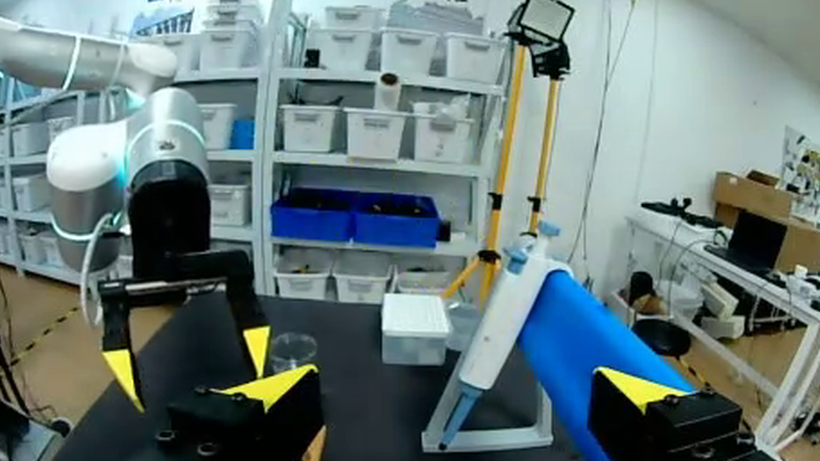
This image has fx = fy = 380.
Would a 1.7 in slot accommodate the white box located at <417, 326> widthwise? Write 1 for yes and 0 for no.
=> 0
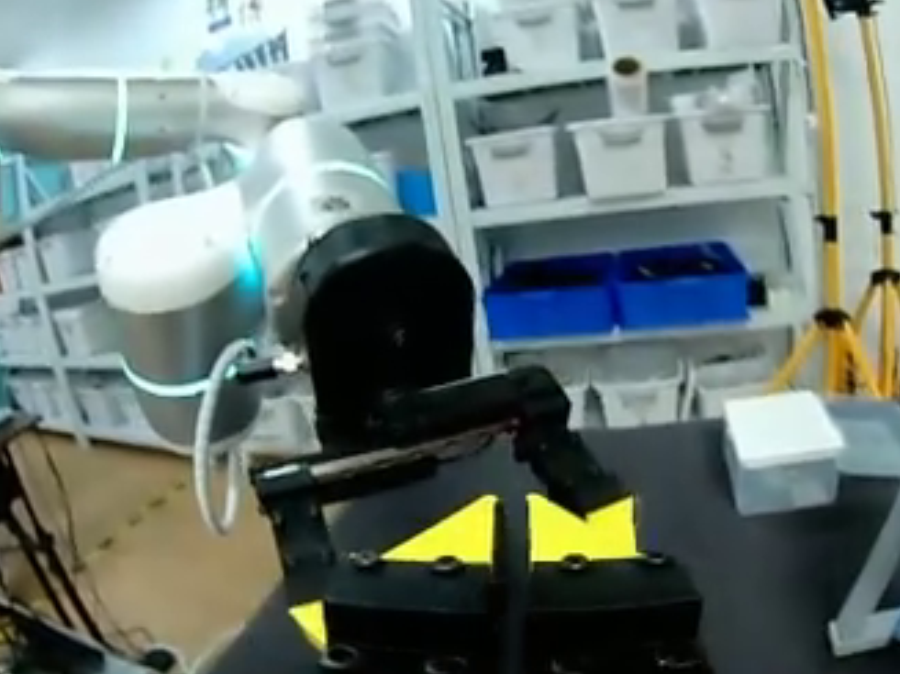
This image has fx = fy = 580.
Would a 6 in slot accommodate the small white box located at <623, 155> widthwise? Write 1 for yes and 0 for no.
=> 0
